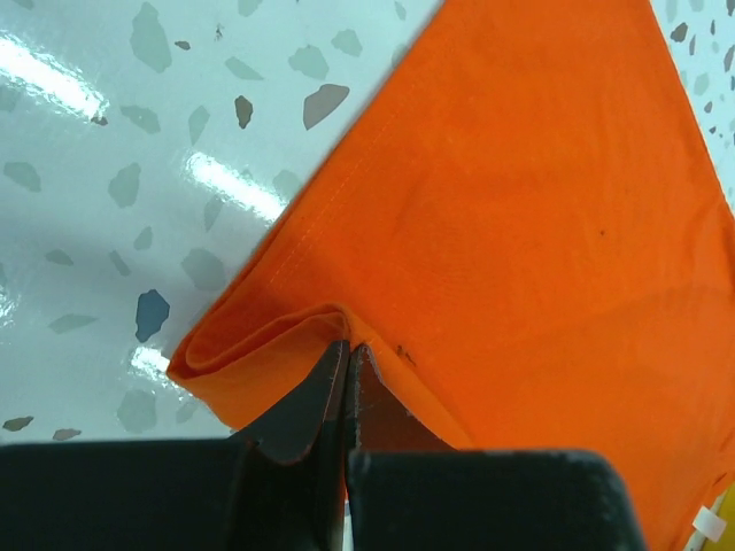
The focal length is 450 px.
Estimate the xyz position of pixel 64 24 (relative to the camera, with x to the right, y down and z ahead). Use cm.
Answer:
(-10.5, -8.6, 15.0)

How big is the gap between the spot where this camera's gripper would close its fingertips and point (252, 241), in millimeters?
78

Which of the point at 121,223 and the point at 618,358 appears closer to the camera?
the point at 121,223

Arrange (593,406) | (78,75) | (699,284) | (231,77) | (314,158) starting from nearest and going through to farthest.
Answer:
1. (78,75)
2. (231,77)
3. (314,158)
4. (593,406)
5. (699,284)

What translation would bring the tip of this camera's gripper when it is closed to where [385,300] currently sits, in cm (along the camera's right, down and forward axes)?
(1.4, -1.3, 8.6)

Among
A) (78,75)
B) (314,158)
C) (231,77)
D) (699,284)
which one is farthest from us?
(699,284)

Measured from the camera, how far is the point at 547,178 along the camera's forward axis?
0.276m

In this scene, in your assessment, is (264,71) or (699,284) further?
(699,284)

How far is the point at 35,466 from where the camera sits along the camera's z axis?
0.105 feet

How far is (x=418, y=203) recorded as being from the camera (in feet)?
0.765

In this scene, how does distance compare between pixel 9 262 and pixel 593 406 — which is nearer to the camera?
pixel 9 262

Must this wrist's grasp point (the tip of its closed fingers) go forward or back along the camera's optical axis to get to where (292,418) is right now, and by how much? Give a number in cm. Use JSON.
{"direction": "back", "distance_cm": 6.3}

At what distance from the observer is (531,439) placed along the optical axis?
1.049 feet

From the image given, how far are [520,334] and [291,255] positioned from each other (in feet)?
0.544

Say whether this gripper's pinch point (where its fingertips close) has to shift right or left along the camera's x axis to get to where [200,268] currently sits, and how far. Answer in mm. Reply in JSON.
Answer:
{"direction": "left", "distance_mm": 65}

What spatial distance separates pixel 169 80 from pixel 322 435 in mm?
153

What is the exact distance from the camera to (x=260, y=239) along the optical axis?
19.8 centimetres

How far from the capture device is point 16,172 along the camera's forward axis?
151 mm

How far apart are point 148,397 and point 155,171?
94 millimetres

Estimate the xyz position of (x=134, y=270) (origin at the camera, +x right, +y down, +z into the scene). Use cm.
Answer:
(-9.5, -0.4, 17.5)

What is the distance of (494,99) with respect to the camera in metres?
0.244

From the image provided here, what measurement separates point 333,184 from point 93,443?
183mm

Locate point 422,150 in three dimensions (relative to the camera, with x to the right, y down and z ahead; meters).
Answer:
(0.024, -0.065, 0.228)

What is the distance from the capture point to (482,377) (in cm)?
28.2

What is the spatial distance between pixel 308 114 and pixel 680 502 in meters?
0.540

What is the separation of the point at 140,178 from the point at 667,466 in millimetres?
516

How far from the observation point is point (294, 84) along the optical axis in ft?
0.627
